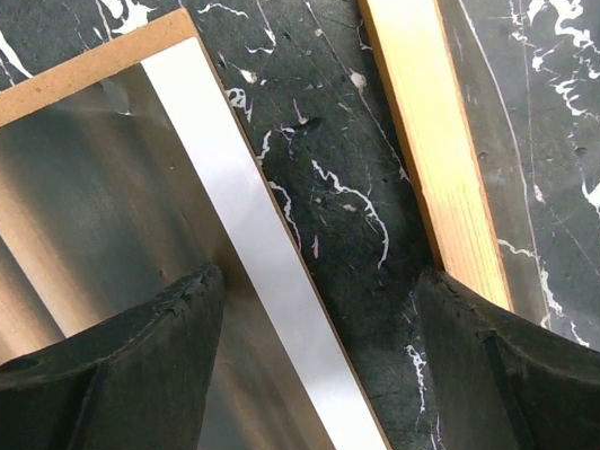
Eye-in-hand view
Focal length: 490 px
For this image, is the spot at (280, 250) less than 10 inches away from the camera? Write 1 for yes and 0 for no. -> 1
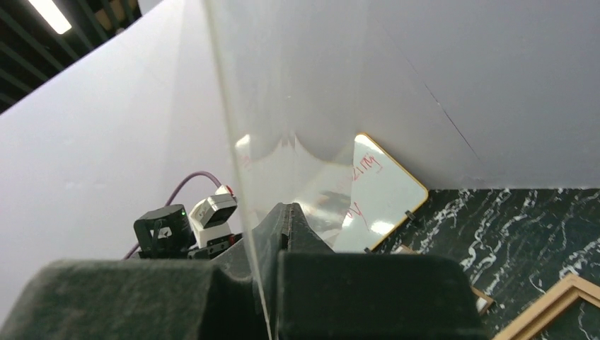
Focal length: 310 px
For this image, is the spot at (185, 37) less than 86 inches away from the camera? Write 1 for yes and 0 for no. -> 1
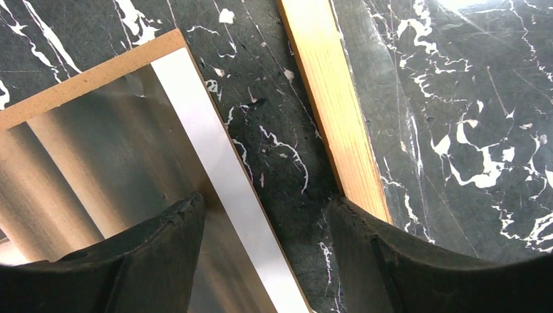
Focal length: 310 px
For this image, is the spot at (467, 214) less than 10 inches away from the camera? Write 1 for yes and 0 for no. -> 1
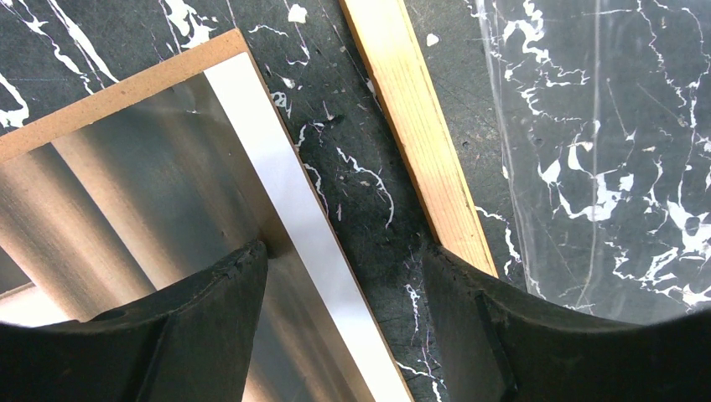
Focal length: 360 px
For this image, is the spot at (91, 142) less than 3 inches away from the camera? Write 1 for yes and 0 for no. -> 0
